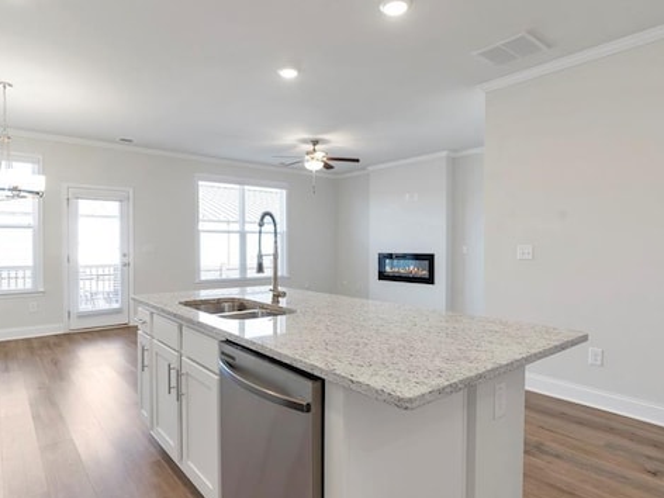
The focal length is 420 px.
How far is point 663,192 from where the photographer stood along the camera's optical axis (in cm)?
296

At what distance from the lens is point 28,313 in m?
5.22

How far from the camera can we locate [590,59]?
10.6 feet

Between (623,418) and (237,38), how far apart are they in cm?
382

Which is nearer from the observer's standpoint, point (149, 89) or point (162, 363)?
point (162, 363)

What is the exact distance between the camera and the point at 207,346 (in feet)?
6.05

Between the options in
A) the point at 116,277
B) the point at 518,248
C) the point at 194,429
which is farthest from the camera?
the point at 116,277

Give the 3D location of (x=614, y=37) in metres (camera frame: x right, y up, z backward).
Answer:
(1.95, 1.48, -3.01)

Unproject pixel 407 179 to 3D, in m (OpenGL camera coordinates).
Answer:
(1.30, 1.23, -7.38)

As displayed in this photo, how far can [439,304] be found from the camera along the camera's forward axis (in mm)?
6918

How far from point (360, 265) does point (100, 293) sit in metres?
4.73

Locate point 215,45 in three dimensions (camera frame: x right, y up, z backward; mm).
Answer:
(-856, 1491, -2978)

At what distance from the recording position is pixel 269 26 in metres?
2.72

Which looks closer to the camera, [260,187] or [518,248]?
[518,248]

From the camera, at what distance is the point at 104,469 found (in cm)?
226

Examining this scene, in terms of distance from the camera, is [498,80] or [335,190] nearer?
[498,80]

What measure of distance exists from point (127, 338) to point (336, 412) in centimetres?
490

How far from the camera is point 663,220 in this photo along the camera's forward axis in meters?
2.97

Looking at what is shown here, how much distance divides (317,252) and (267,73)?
17.6 ft

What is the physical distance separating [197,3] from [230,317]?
188 cm

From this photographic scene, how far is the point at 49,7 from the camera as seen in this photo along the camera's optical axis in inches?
94.5

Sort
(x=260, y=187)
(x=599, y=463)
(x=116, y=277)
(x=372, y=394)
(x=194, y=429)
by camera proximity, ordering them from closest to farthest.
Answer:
(x=372, y=394) → (x=194, y=429) → (x=599, y=463) → (x=116, y=277) → (x=260, y=187)

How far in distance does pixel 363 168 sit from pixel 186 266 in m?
3.78
